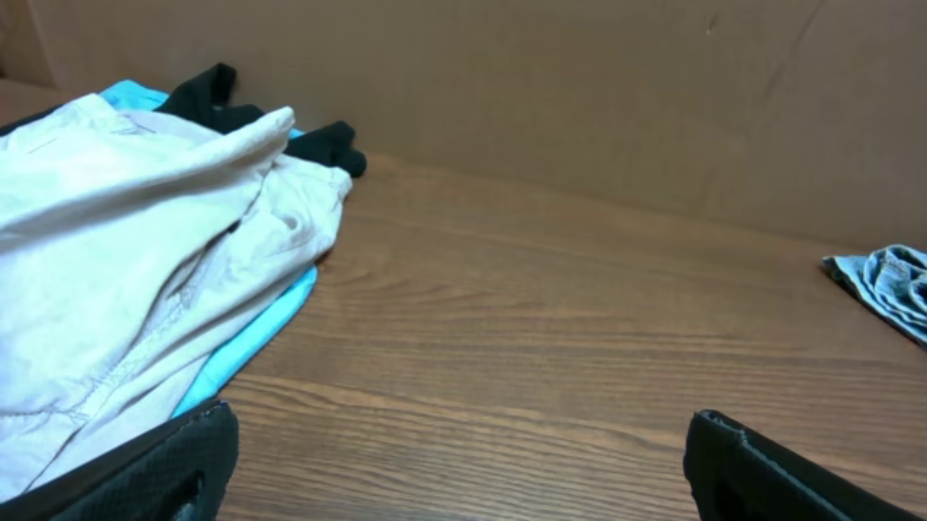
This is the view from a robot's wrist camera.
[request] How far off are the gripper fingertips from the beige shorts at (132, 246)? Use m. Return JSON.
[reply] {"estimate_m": 0.268}
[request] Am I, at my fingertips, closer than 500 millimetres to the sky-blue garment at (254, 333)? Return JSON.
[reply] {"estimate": true}
